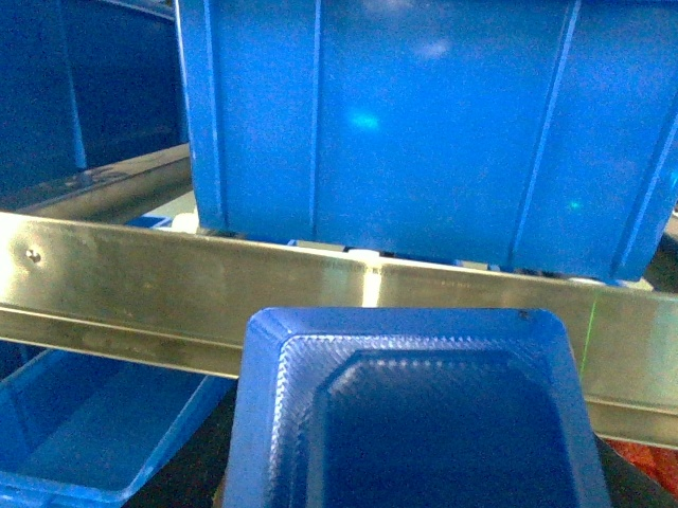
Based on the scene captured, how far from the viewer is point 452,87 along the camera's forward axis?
0.256 meters

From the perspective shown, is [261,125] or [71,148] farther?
[71,148]

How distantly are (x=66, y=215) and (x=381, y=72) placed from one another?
219 millimetres

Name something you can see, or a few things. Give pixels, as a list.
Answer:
- blue bin (75, 422)

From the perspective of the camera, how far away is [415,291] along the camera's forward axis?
0.267m

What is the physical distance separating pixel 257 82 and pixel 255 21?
0.110 ft

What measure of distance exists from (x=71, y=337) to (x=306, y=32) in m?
0.246

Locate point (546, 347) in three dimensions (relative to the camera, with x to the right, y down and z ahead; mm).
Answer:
(30, 13, 66)

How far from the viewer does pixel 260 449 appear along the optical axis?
6.1 cm

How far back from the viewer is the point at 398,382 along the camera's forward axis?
0.211ft

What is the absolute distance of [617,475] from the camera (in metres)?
0.070

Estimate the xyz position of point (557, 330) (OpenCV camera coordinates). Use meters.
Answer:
(0.033, 0.010, 0.067)

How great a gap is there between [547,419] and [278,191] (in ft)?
0.839

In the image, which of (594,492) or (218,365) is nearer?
(594,492)

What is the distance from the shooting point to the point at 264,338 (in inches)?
2.59

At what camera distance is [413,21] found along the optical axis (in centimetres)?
24.4

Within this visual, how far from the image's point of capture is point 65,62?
346mm

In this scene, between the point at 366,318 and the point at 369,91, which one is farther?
the point at 369,91
